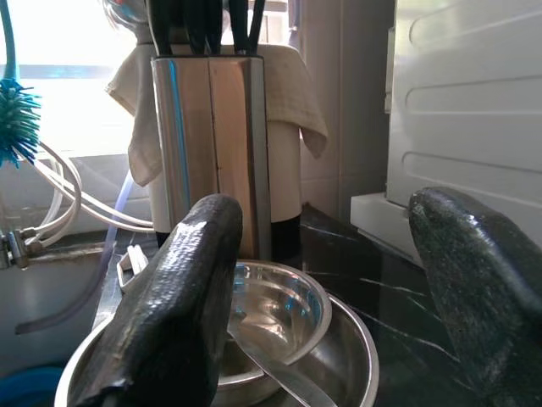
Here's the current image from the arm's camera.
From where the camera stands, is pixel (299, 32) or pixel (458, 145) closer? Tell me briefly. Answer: Going with pixel (458, 145).
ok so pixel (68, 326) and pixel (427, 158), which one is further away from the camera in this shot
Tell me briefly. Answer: It would be pixel (68, 326).
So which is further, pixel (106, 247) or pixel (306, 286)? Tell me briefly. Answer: Pixel (106, 247) is the farther one.
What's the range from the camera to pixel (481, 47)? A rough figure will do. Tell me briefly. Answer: About 333 millimetres.
